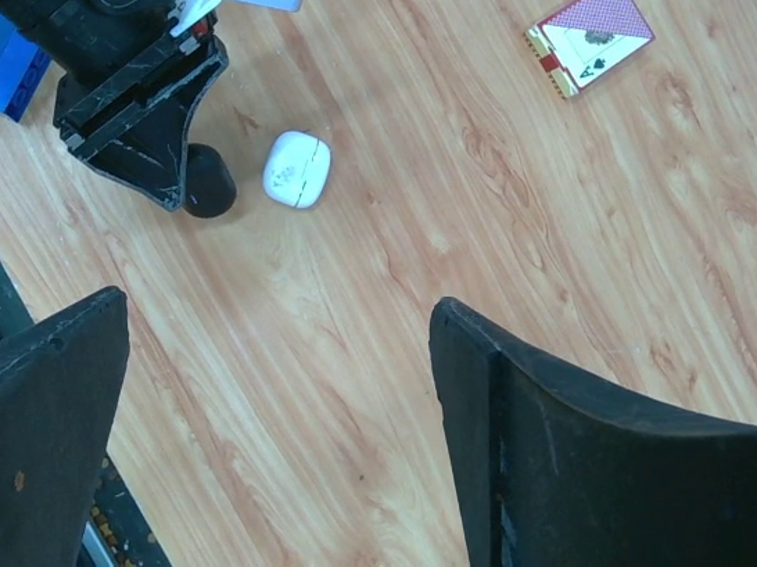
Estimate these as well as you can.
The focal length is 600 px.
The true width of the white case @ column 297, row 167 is 4.6 cm.
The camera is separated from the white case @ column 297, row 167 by 43.3 cm.
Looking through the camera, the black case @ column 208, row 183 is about 38.9 cm away.
